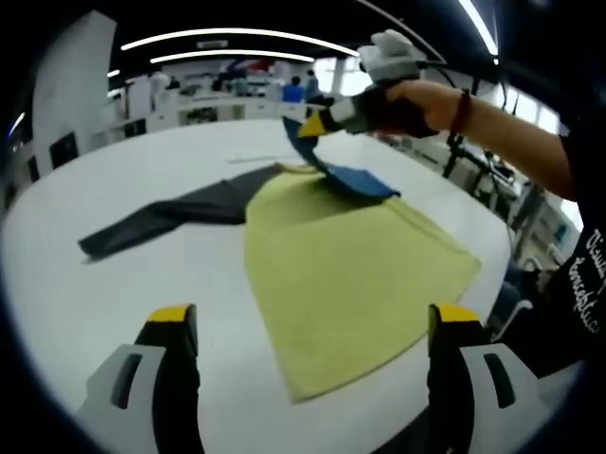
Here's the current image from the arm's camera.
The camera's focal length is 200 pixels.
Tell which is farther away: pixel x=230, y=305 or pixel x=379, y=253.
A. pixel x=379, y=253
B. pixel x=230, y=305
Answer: A
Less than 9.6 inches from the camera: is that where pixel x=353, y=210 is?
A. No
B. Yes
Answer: A
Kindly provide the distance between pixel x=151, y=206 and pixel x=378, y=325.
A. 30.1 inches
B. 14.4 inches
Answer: B
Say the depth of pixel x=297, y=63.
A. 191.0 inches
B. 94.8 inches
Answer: A
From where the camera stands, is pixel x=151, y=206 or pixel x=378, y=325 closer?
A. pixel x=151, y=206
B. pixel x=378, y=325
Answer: B
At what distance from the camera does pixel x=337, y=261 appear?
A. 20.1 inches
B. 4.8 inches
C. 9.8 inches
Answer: C
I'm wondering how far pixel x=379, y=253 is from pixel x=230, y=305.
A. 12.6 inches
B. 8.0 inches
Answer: B
